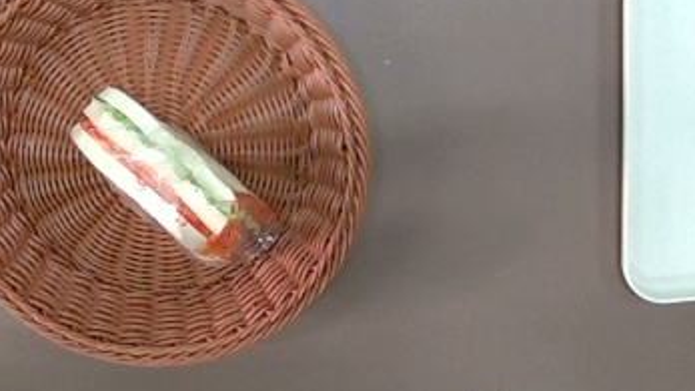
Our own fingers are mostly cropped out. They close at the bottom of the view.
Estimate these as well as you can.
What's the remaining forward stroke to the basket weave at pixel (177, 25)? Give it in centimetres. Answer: I'd say 40.4 cm.
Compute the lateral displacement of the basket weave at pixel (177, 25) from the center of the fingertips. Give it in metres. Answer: Should be 0.067 m left.
